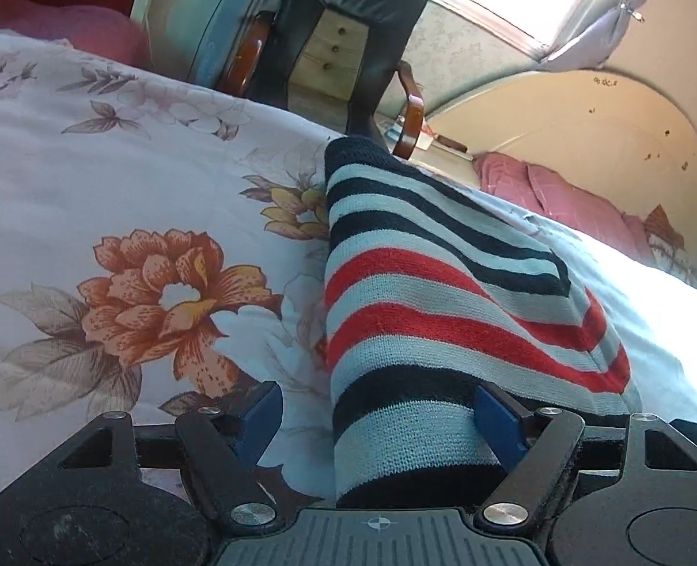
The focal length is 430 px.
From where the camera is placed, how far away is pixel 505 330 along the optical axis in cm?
19.4

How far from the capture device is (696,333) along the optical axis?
492mm

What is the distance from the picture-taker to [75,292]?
6.79 inches

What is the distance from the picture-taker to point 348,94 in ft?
4.48

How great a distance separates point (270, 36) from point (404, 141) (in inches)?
22.27

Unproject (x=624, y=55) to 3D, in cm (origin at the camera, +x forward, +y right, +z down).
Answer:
(131.7, 111.3, -94.9)

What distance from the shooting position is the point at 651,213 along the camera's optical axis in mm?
1873

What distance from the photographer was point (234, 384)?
0.596 ft

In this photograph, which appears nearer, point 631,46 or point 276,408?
point 276,408

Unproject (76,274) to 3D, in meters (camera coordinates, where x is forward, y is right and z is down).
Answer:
(0.178, -0.132, -0.004)

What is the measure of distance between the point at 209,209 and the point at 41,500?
0.702ft

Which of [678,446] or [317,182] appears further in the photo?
[317,182]

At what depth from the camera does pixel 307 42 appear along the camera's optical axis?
1.24 meters

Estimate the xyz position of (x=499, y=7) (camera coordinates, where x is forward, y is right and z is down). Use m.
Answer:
(1.311, 0.549, -1.046)

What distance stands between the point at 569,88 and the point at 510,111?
0.917ft

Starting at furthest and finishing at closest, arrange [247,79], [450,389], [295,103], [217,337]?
[295,103] > [247,79] > [217,337] > [450,389]

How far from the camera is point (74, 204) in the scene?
0.665ft

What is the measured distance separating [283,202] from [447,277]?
128mm

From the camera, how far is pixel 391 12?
1.22 metres

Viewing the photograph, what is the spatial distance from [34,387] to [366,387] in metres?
0.13

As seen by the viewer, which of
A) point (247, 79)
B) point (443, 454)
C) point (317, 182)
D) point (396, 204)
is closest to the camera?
point (443, 454)

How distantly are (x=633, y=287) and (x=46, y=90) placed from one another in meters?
0.69

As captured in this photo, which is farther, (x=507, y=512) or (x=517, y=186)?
(x=517, y=186)
